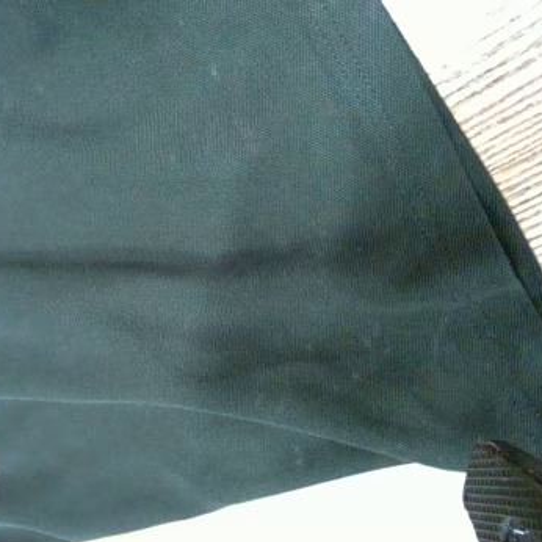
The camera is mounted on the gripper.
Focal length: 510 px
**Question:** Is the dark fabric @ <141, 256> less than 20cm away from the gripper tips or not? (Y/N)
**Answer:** Y

